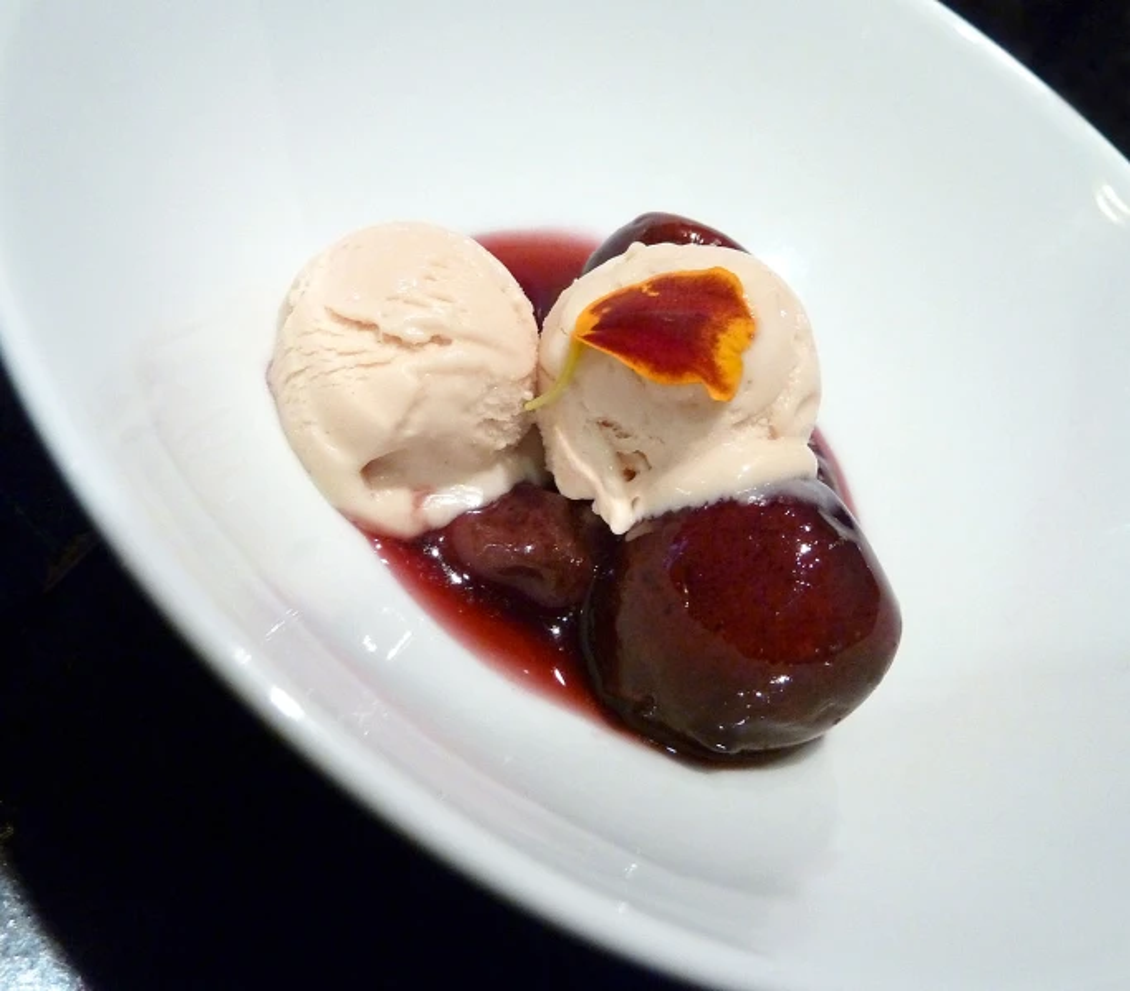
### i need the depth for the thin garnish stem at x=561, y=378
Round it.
approx. 15 centimetres

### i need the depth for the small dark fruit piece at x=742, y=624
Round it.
approx. 14 centimetres

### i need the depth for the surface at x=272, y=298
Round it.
approx. 16 centimetres

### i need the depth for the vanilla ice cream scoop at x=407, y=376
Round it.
approx. 15 centimetres

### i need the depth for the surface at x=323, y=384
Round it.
approx. 15 centimetres

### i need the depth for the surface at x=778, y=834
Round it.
approx. 14 centimetres

